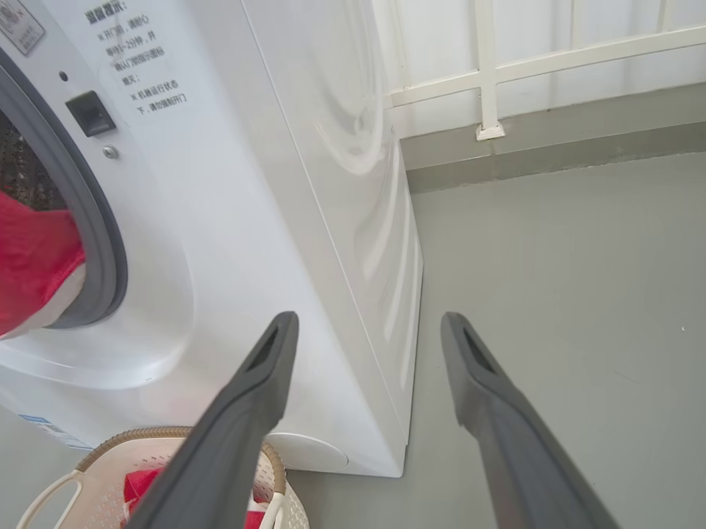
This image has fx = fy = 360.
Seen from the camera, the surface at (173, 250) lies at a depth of 27.8 centimeters.
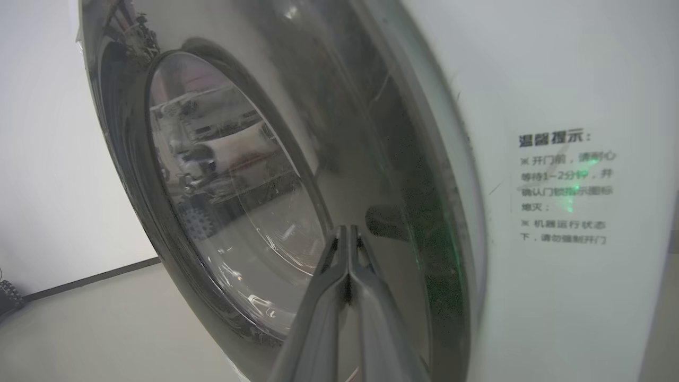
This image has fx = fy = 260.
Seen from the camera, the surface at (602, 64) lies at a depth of 8.8 centimeters.
